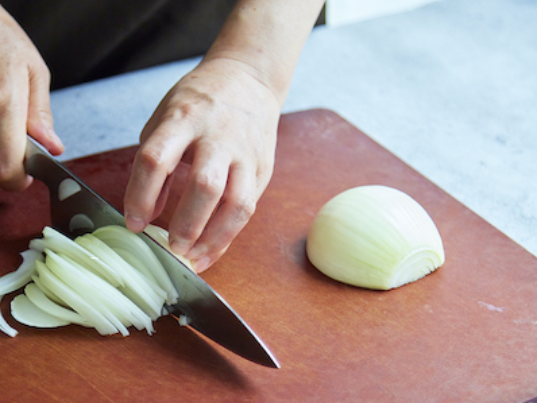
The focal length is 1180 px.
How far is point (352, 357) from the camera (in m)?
0.649
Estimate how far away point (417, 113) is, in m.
0.893
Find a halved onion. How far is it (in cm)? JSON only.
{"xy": [374, 239], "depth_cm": 68.3}
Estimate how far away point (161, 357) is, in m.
0.651
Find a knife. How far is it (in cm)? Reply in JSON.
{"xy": [188, 282], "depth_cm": 65.7}
